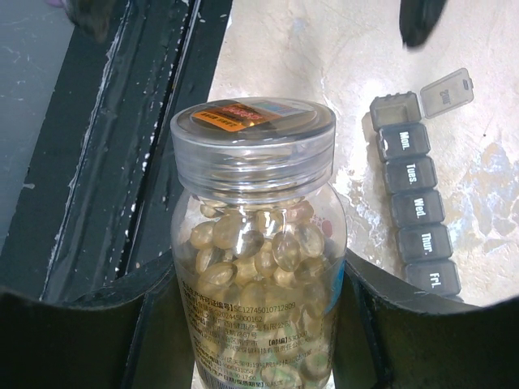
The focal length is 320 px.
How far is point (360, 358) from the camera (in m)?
0.082
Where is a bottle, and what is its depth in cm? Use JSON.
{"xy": [258, 223], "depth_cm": 7.0}
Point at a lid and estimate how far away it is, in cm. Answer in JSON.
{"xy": [256, 150], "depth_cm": 6.2}
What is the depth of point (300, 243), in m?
0.072
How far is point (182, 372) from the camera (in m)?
0.099
